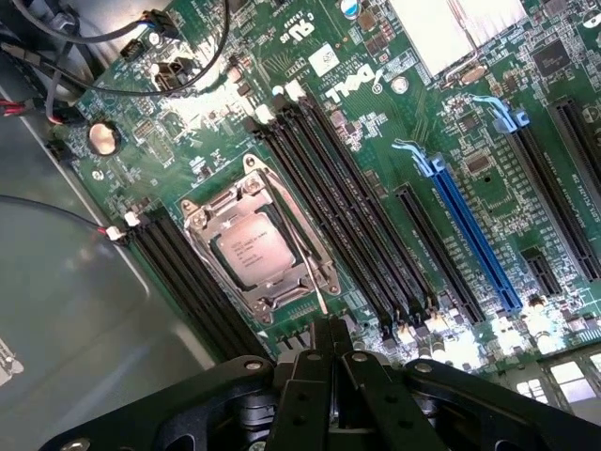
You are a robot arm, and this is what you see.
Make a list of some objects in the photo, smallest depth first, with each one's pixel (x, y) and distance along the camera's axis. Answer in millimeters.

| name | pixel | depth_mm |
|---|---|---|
| silver heatsink | [442, 33] | 169 |
| black expansion slot | [566, 116] | 170 |
| black expansion slot | [531, 157] | 176 |
| blue expansion slot | [435, 169] | 185 |
| green motherboard | [482, 167] | 192 |
| black RAM slot | [539, 267] | 193 |
| black cable | [43, 62] | 196 |
| black RAM slot | [341, 158] | 204 |
| black expansion slot | [468, 303] | 207 |
| black RAM slot | [312, 152] | 209 |
| black cable | [62, 58] | 213 |
| black RAM slot | [333, 226] | 223 |
| black cable | [54, 209] | 237 |
| black expansion slot | [161, 242] | 258 |

